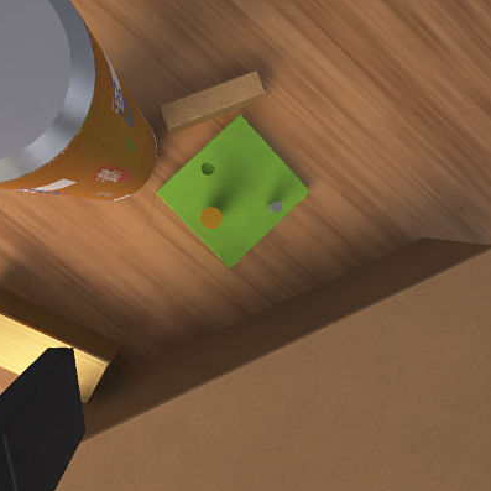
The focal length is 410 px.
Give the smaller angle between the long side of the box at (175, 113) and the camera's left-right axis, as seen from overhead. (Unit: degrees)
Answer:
roughly 23°
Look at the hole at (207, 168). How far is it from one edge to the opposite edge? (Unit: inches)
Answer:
roughly 0.3 inches
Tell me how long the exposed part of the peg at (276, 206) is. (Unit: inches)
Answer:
roughly 0.9 inches
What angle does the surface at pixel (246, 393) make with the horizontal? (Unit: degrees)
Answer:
roughly 0°
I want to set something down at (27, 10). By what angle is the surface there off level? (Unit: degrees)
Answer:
roughly 0°
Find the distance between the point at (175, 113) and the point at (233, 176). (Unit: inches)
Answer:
roughly 1.7 inches
